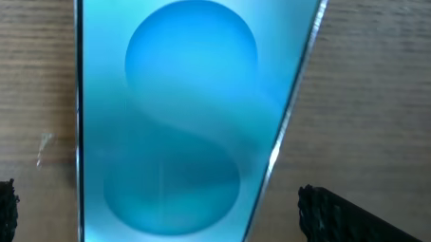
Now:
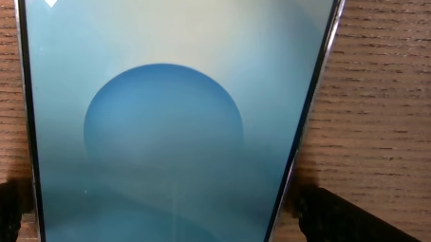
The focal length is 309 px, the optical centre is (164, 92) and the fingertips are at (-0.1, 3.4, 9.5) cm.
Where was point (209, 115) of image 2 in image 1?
[231, 45]
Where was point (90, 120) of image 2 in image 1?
[131, 49]
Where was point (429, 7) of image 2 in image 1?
out of view
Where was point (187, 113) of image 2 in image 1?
[214, 43]
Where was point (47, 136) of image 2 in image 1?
[93, 64]
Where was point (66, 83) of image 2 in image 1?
[115, 15]
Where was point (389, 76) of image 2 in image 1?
[372, 16]
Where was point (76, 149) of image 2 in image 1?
[119, 75]
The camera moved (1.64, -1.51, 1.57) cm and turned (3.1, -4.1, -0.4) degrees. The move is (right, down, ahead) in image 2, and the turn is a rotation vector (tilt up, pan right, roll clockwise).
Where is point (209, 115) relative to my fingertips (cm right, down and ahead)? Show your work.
Match in image 1: (231, 45)
Lens distortion: small
Corrected for the turn = (231, 45) rotated by (-3.1, 4.1, 0.4) degrees = (254, 62)
Shift in y = 62 - 115 = -53 px
Pixels from centre = 62 - 92 = -30 px
Depth = (focal length * move down - pixels from centre * move ahead) / shift = (309 * (-1.51) - (-30) * 1.57) / (-53) = (-466.59 - (-47.1)) / (-53) = -419.49 / (-53) = 7.9 cm
Right of the camera = (x - centre x) * depth / focal length = (209 - 164) * 7.9 / 309 = 1.2 cm
Down from the camera = (y - centre y) * depth / focal length = (115 - 92) * 7.9 / 309 = 0.6 cm
From the fingertips = (right, down, depth) - fingertips = (1.2, 0.6, 7.9) - (-0.1, 3.4, 9.5) = (1.3, -2.8, -1.6) cm
Is that point where the fingertips would close? no
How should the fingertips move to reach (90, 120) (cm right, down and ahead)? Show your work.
Match in image 1: (131, 49)
Lens distortion: small
Corrected for the turn = (131, 49) rotated by (-3.1, 4.1, 0.4) degrees = (154, 66)
Shift in x = 154 - 90 = 64 px
Pixels from centre = 154 - 164 = -10 px
Depth = (focal length * move right - pixels from centre * move ahead) / shift = (309 * 1.64 - (-10) * 1.57) / 64 = (506.76 - (-15.7)) / 64 = 522.46 / 64 = 8.2 cm
Right of the camera = (x - centre x) * depth / focal length = (90 - 164) * 8.2 / 309 = -2.0 cm
Down from the camera = (y - centre y) * depth / focal length = (120 - 92) * 8.2 / 309 = 0.7 cm
From the fingertips = (right, down, depth) - fingertips = (-2.0, 0.7, 8.2) - (-0.1, 3.4, 9.5) = (-1.9, -2.7, -1.3) cm
Is that point where the fingertips would close? no
